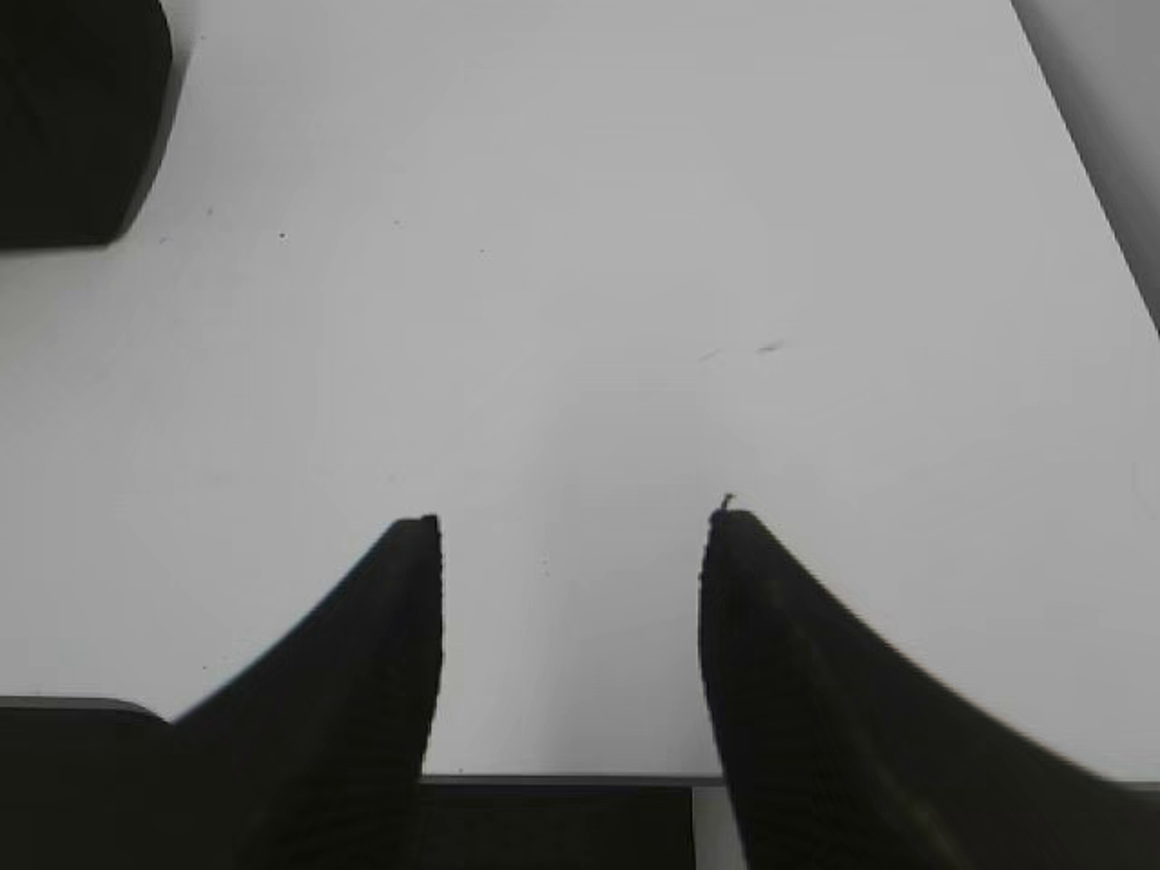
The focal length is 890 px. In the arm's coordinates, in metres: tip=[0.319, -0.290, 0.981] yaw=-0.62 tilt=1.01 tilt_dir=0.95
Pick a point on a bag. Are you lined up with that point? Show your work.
Bag: pixel (75, 109)
Going straight down, the gripper lands at: (569, 816)
Gap right in the picture ≈ -0.213 m
Gap up in the picture ≈ 0.280 m
Picture right, in the arm's axes = (cos(yaw), sin(yaw)) = (cos(-0.62), sin(-0.62)) = (0.814, -0.581)
Picture up, in the arm's axes = (-sin(yaw), cos(yaw)) = (0.581, 0.814)
Move = gap right × picture right + gap up × picture up = -0.213 × (0.814, -0.581) + 0.280 × (0.581, 0.814) = (-0.011, 0.352) m
New position = tip + move = (0.319, -0.290) + (-0.011, 0.352) = (0.308, 0.062) m
Distance to move = √((-0.011)² + 0.352²) = 0.352 m
Lined up (within 0.02 m)? 0.352 ≥ 0.02, so no
